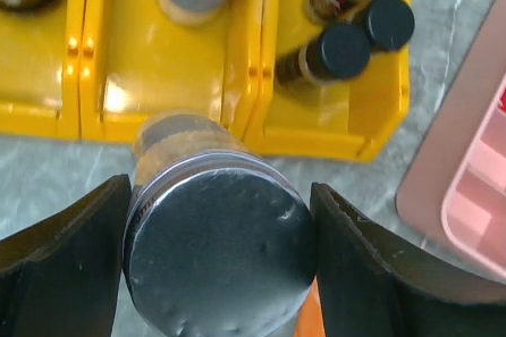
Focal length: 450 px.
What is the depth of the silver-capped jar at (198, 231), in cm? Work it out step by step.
Actual size ≈ 5.5 cm
Opposite edges: (126, 223), (314, 245)
Apparent size = √((314 − 126)² + (245 − 223)²) = 189 px
Depth = focal length × actual size / apparent size = 450 × 5.5 / 189 = 13.1 cm
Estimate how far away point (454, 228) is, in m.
0.438
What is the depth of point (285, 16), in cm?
40.3
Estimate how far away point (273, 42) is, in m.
0.318
